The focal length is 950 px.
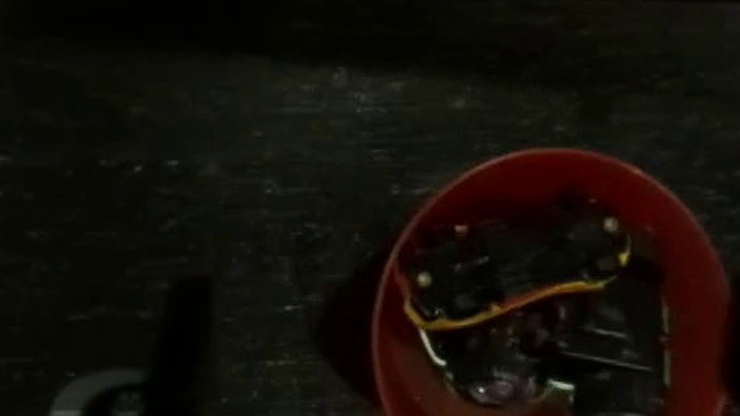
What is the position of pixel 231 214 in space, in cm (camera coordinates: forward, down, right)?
(32.0, 0.2, -4.8)

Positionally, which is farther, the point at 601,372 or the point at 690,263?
the point at 690,263

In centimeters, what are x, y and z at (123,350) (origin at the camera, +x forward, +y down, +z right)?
(30.9, 4.7, -8.2)

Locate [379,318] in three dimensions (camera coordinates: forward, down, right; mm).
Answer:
(284, 33, 2)

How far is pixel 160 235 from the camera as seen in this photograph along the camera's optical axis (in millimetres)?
313

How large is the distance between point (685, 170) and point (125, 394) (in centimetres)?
29.2

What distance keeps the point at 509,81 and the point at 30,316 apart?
187 mm

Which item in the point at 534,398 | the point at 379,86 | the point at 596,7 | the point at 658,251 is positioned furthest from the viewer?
the point at 596,7

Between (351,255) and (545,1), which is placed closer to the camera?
(351,255)

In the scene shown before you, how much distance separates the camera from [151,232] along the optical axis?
1.026 feet

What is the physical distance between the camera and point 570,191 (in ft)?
1.005

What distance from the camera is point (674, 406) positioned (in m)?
0.311

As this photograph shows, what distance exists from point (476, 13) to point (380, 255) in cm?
9.5

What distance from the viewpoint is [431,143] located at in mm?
339

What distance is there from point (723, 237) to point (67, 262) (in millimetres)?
239

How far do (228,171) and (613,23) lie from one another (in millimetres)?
155

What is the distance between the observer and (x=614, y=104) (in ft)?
1.175

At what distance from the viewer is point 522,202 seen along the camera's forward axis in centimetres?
30.8

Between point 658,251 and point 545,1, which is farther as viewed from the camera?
point 545,1

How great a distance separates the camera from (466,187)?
295 mm

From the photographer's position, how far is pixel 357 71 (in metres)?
0.334

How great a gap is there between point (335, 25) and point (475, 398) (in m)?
0.137

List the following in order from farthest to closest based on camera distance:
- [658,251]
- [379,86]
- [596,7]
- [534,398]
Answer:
1. [596,7]
2. [379,86]
3. [658,251]
4. [534,398]
